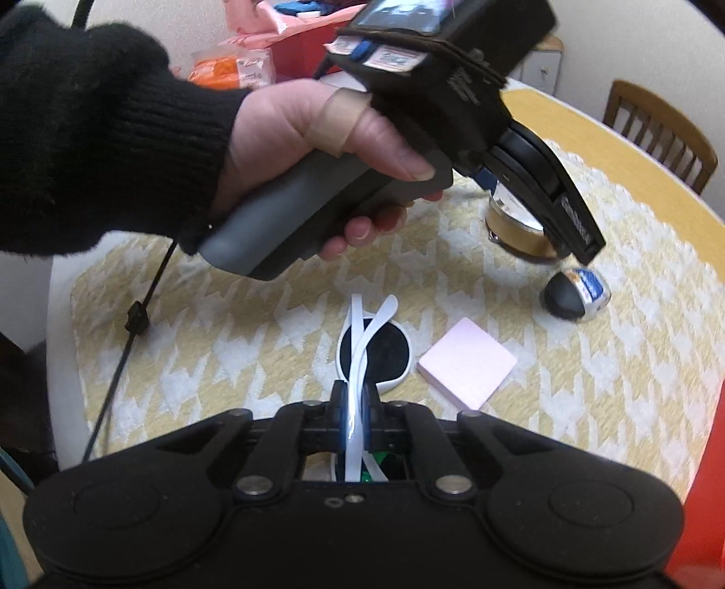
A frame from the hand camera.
the black sleeve at (91, 136) ↔ the spot at (323, 187) distance: 0.103 m.
the blue-and-white label at (592, 287) range from camera: 0.189 m.
the black sleeve at (91, 136) camera range: 0.088 m.
deeper object, the spot at (239, 179) vs the spot at (553, 153): The spot at (239, 179).
